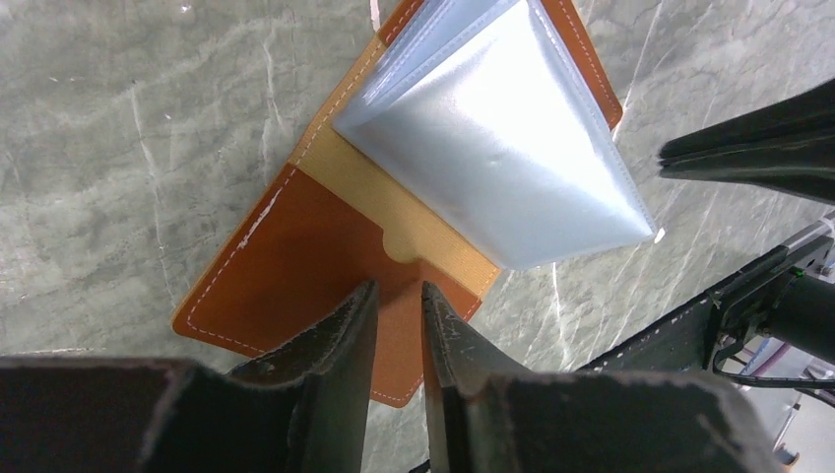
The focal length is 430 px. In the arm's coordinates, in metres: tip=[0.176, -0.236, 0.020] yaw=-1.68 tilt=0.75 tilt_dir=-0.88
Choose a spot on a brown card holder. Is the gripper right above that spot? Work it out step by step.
Brown card holder: pixel (338, 229)
Spot straight below the gripper: (386, 279)
Error right in the image ≈ -0.018 m
Error up in the image ≈ 0.023 m
Image right, in the arm's axes = (cos(yaw), sin(yaw)) = (cos(-1.68), sin(-1.68)) = (-0.109, -0.994)
Image up, in the arm's axes = (-sin(yaw), cos(yaw)) = (0.994, -0.109)
Move = error right × image right + error up × image up = -0.018 × (-0.109, -0.994) + 0.023 × (0.994, -0.109) = (0.025, 0.015) m
New position = tip + move = (0.176, -0.236) + (0.025, 0.015) = (0.201, -0.221) m
Length of the move = √(0.025² + 0.015²) = 0.029 m
Lined up (within 0.02 m)? 0.029 ≥ 0.02, so no
